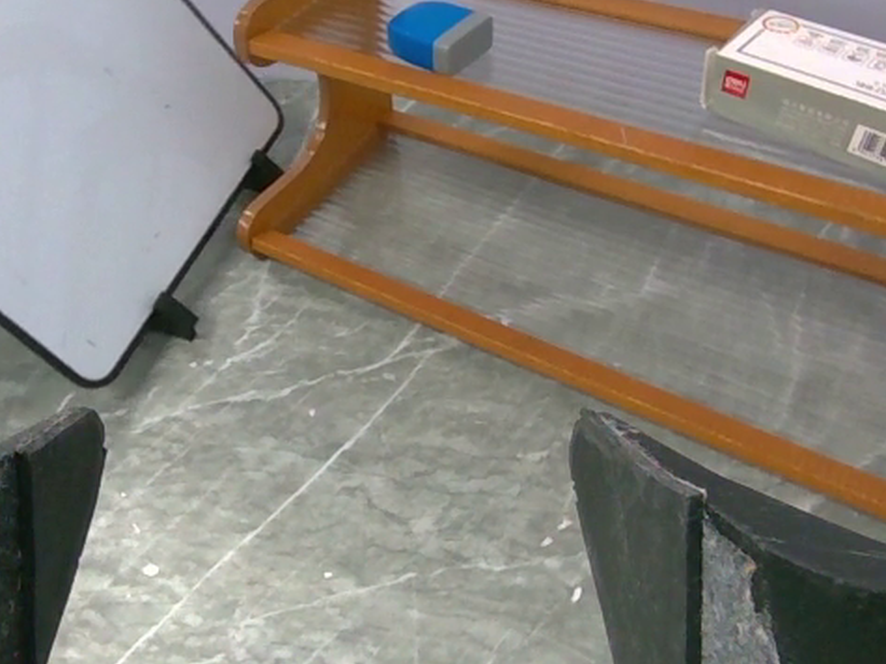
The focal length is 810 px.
So how far away from us is the small box at (x=849, y=96) in this picture? Maybe 36.0 cm.
distance gripper fingertips→the blue eraser at (x=437, y=30)? Distance is 36.1 cm.
does the whiteboard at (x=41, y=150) fall within 30 cm of gripper tips no
Would a move to the left bring the gripper in line with the small box at (x=849, y=96)? no
